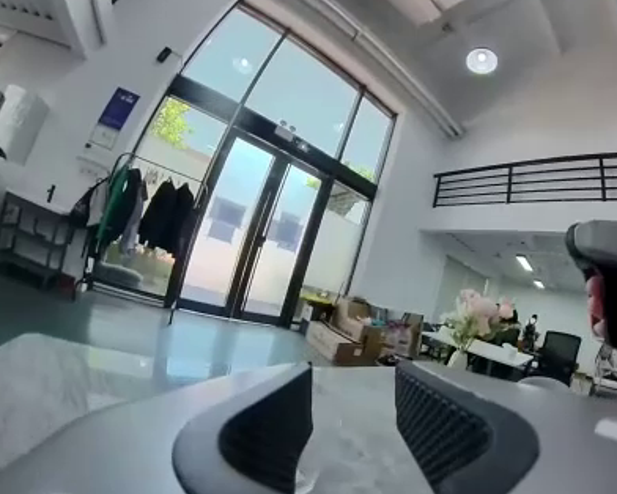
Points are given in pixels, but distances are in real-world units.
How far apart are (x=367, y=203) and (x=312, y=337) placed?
2415 mm

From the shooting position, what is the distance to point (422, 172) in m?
4.23

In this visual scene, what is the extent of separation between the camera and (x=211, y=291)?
3.06 metres

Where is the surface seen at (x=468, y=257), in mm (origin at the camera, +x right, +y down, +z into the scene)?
(3955, 256, 5038)

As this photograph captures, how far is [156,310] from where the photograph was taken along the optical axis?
2514 millimetres

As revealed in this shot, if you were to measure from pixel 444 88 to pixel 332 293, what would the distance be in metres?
5.02

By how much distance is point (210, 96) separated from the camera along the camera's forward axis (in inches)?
107.12

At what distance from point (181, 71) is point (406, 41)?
3919mm

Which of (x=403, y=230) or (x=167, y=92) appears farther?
(x=403, y=230)

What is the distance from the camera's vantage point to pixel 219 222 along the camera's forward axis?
3034 mm

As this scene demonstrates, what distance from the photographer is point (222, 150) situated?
291.0 cm

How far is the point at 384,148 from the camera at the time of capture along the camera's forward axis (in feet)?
13.48

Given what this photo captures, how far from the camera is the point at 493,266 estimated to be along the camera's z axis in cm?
521.8

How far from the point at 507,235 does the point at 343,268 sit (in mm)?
2998

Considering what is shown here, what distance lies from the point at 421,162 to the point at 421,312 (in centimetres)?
310.7

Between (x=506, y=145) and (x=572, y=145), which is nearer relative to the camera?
(x=572, y=145)

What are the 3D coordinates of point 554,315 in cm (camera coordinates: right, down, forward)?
(629.3, 185.1, 396.9)

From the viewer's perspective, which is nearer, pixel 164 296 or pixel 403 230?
pixel 164 296

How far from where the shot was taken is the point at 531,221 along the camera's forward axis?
257.0 cm

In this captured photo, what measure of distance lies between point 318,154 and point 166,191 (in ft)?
7.02

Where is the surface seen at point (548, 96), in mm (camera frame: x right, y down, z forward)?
(4173, -2867, 2484)
